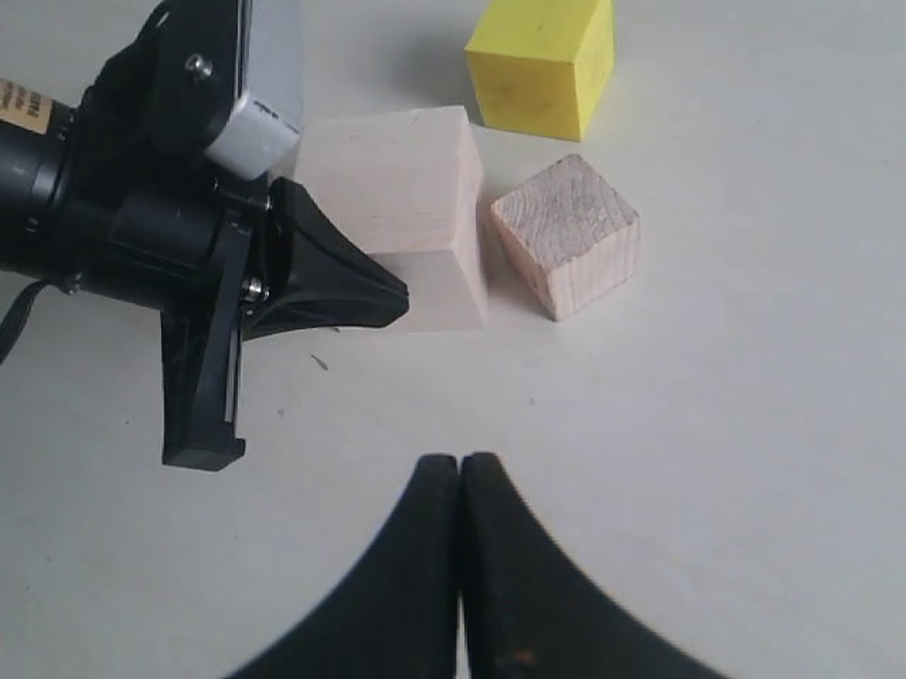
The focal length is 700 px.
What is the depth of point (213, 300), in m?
0.232
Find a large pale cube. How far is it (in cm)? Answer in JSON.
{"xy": [390, 176], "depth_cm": 31.3}
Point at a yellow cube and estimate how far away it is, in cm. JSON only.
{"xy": [538, 64], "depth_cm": 35.4}
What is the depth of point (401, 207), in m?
0.305
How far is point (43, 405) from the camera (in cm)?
40.3
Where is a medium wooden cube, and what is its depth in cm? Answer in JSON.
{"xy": [566, 234], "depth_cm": 31.2}
